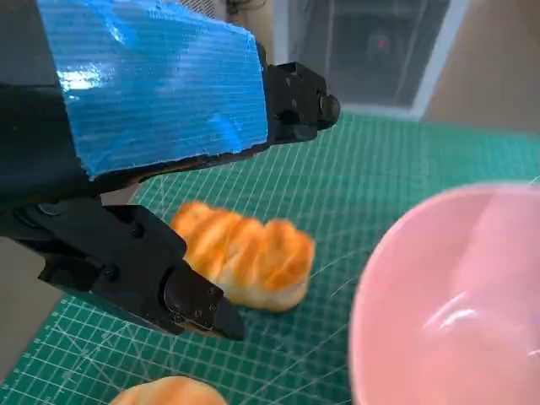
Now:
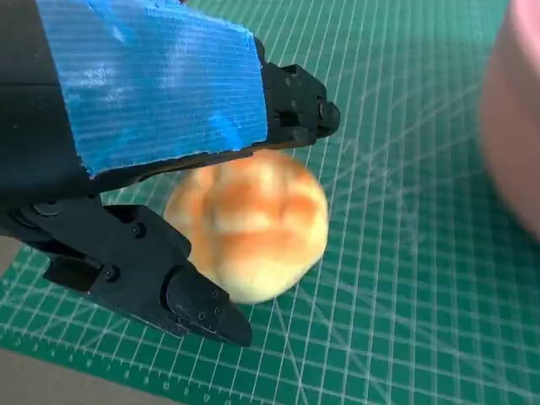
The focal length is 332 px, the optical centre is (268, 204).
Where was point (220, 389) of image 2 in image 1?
out of view
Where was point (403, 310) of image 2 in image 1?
out of view
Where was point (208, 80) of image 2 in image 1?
moved
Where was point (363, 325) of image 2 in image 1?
out of view
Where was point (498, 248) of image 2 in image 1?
out of view
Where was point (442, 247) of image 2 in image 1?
out of view
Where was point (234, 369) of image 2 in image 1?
out of view
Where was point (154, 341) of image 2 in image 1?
out of view
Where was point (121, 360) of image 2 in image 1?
out of view
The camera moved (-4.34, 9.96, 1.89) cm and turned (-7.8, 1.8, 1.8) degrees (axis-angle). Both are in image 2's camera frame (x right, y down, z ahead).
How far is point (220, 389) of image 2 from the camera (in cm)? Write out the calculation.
Same point in image 1: out of view, so can't triangulate
Depth ≈ 14.4 cm
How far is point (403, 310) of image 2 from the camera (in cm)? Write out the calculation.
Same point in image 1: out of view, so can't triangulate
Depth ≈ 15.9 cm
